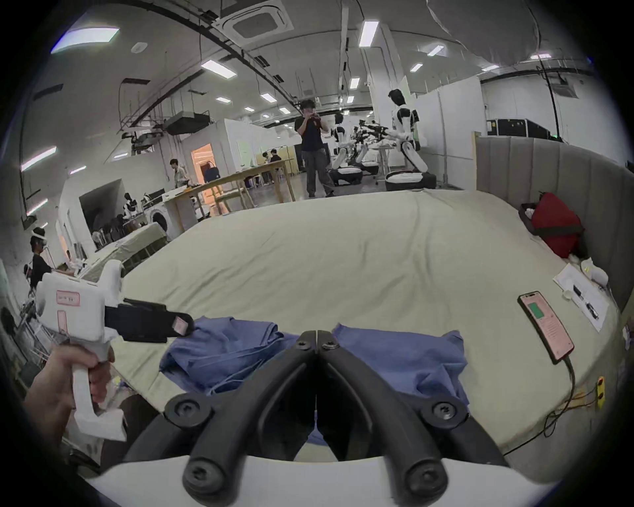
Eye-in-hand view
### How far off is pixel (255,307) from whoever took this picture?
It's roughly 13.9 in from the lens.

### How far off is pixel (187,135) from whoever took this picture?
It's roughly 210.9 in from the lens.

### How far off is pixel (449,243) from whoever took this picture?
It's roughly 16.8 in from the lens.

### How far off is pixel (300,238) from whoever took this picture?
It's roughly 24.2 in from the lens.

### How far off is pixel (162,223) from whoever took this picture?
It's roughly 85.3 in from the lens.

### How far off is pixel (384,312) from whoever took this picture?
It's roughly 11.5 in from the lens.

